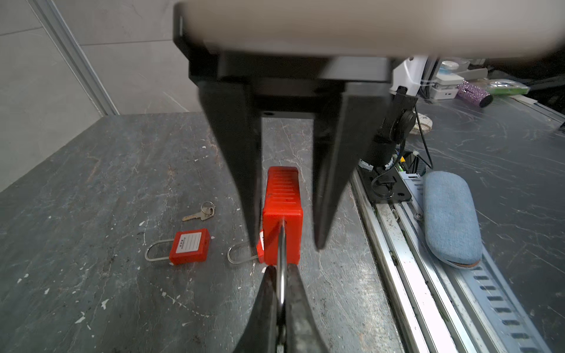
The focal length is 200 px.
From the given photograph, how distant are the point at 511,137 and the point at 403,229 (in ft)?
1.288

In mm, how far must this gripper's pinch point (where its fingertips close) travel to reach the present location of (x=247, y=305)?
186

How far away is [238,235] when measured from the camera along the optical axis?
1.019 ft

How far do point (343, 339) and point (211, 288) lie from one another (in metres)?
0.167

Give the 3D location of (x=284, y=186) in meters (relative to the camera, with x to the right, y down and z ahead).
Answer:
(0.002, 0.011, 0.117)

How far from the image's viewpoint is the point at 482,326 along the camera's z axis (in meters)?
0.216

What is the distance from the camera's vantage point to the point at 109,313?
0.242m

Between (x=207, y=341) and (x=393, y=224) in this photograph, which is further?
(x=393, y=224)

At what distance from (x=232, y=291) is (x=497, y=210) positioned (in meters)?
0.422

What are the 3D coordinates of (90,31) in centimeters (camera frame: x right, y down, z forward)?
(-53.0, -35.0, 54.5)

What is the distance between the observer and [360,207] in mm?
344

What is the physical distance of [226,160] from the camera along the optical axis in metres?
0.089

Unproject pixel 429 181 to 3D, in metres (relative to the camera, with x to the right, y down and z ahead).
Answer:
(0.248, 0.023, 0.333)

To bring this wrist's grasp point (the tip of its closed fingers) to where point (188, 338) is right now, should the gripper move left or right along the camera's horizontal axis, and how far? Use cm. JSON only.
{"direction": "left", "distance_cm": 10.4}

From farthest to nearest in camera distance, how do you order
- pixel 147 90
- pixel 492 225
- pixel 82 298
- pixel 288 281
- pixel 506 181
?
pixel 147 90 > pixel 506 181 > pixel 492 225 > pixel 82 298 > pixel 288 281

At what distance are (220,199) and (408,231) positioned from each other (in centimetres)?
31.4

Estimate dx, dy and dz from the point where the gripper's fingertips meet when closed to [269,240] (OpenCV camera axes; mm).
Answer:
(-6, -15, 10)

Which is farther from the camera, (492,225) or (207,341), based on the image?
(492,225)

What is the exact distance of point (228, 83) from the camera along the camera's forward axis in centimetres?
7.7

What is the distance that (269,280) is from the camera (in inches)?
3.24

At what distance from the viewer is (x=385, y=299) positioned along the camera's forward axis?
24.0 cm

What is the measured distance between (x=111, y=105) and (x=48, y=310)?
24.38 inches

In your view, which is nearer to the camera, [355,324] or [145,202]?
[355,324]

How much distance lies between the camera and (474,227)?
259 millimetres

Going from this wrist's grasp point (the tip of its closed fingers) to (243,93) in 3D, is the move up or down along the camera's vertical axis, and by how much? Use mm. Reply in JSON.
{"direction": "up", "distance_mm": 78}

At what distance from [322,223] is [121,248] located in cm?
34.6

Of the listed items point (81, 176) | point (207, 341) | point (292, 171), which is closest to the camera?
point (292, 171)
